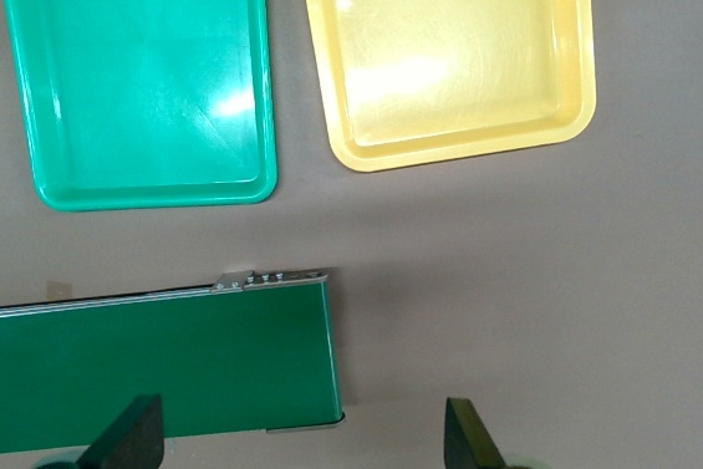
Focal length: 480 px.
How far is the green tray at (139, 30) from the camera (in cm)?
48.0
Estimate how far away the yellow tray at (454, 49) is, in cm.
46.6
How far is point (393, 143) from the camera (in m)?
0.504
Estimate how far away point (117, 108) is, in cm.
50.5
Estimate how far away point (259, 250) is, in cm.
53.2
